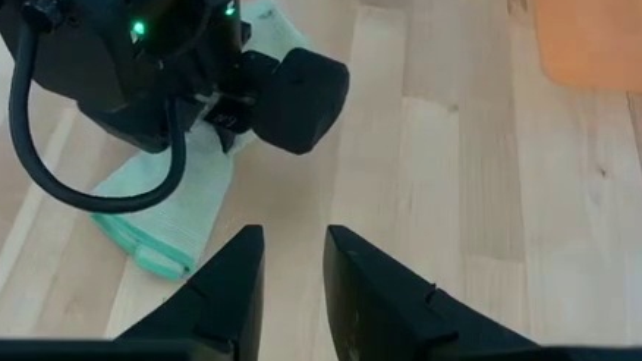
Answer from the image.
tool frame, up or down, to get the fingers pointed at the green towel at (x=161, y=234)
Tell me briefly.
Move the gripper down.
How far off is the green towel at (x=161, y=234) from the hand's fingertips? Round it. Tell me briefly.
Looks like 9 in.
